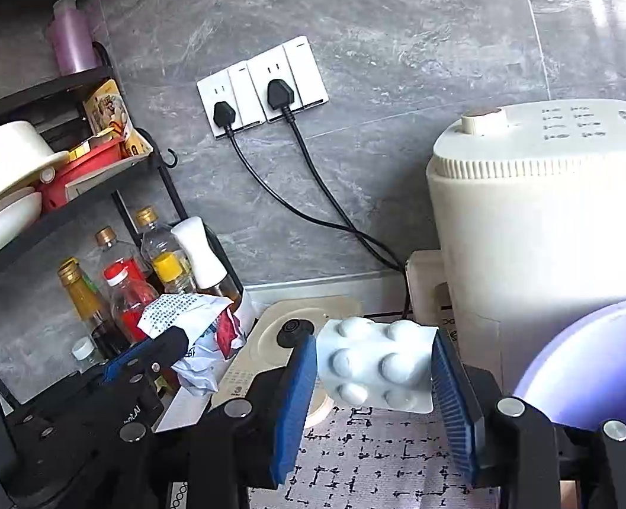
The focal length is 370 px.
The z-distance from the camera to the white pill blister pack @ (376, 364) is 12.2 cm.
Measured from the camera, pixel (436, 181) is 23.0 cm away.
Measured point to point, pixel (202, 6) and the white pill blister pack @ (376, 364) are 50.0 cm apart.
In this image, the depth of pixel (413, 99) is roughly 38.3 cm.
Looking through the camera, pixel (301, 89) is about 40.9 cm away.
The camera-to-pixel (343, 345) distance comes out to 12.9 cm.
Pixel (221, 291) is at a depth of 57.0 cm.
